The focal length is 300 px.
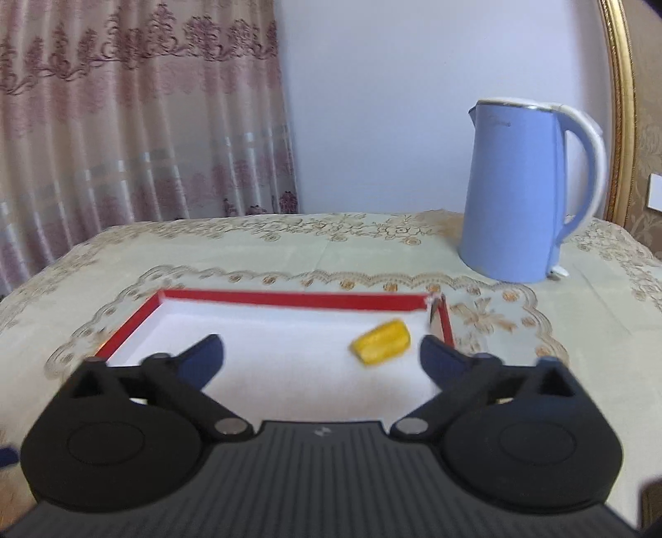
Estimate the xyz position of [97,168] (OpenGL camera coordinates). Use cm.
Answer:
(-73.7, 30.7, -78.4)

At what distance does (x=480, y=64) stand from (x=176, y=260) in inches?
42.62

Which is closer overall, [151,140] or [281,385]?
[281,385]

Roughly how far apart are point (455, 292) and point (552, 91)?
37.05 inches

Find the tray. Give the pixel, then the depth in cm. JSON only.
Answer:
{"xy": [290, 299], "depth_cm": 31.3}

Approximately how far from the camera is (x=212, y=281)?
42.0 centimetres

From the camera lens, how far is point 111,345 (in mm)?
256

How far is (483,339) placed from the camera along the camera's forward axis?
10.46 inches

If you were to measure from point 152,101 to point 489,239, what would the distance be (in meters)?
1.067

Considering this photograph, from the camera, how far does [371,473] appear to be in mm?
44

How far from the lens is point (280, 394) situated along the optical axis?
0.236 m

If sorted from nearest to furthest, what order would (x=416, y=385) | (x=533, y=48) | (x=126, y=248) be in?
(x=416, y=385)
(x=126, y=248)
(x=533, y=48)

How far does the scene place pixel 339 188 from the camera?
1.289 m

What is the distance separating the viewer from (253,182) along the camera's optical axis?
1.276 m

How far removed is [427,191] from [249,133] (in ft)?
2.489

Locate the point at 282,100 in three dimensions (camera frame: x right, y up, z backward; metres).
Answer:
(-0.172, 0.713, -1.225)

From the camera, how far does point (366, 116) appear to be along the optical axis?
42.83 inches

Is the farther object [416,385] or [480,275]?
[480,275]
